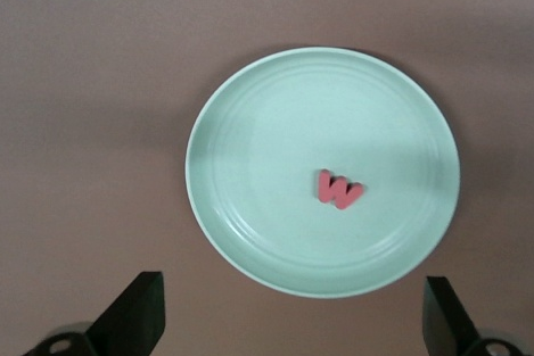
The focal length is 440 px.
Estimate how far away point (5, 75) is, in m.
0.34
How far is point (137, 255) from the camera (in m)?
0.38
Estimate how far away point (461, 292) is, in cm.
37.7
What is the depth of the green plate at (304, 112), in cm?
31.9
